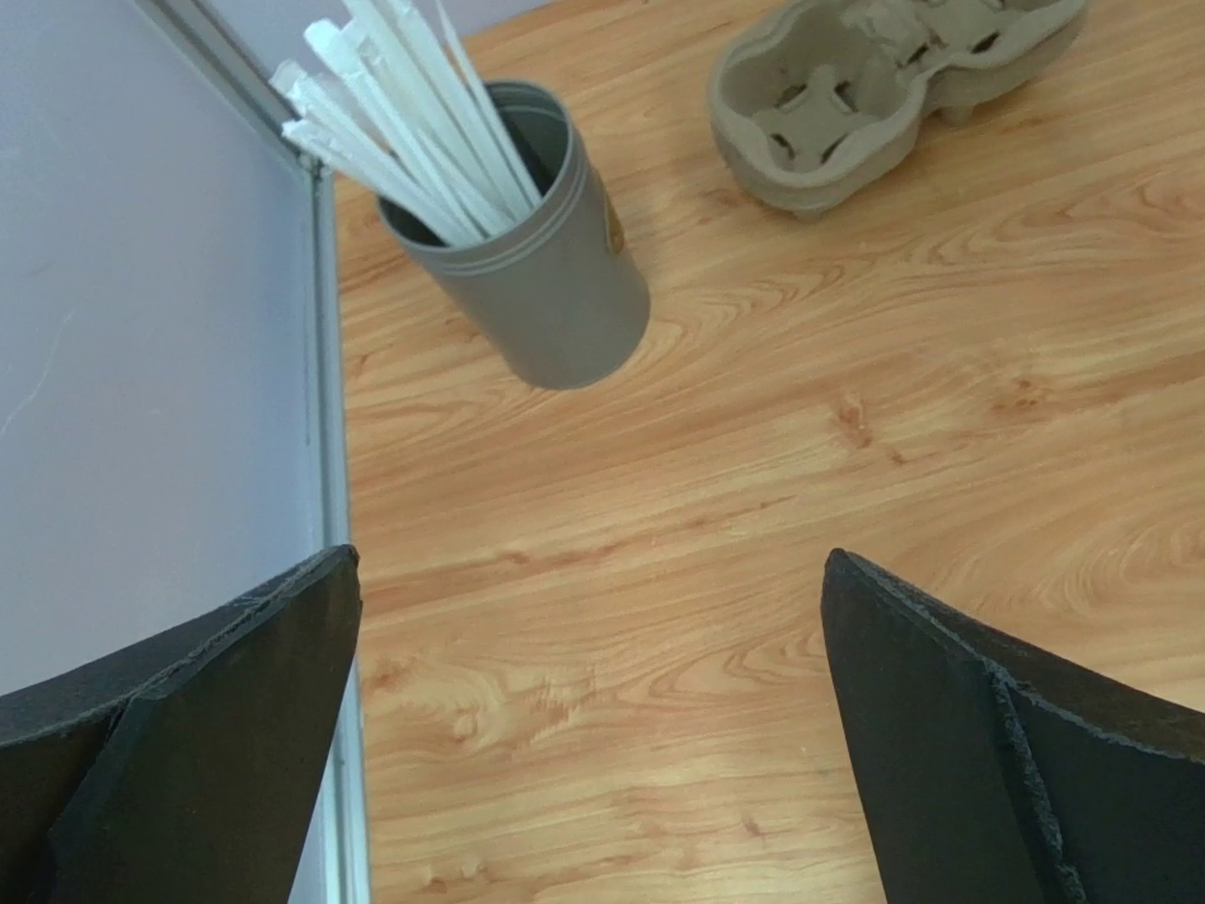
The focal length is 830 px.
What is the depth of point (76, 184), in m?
0.476
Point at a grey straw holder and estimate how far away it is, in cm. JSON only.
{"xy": [545, 284], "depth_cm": 42.8}
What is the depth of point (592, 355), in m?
0.499
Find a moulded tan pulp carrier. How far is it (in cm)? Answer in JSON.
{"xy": [833, 78], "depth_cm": 48.5}
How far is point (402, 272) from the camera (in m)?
0.606
